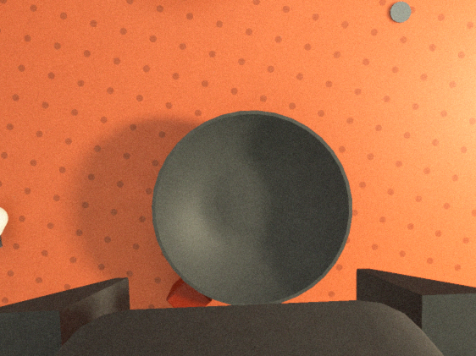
The arm brings its fingertips to the coin by translating the gripper 14.7 centimeters right, 16.7 centimeters up and 18.3 centimeters forward.
I can touch the cube with my fingertips by moving 5.1 centimeters left, 9.2 centimeters down and 16.4 centimeters forward.
From the end effector fingertips to the bowl seen at [251, 208] it is 18.8 centimeters.
The lateral shift required before the jaws line up with the point at [234, 251] is 0.8 centimeters left.
Projected onto the approach axis, the distance from the fingertips to the point at [234, 251] comes to 18.3 centimeters.
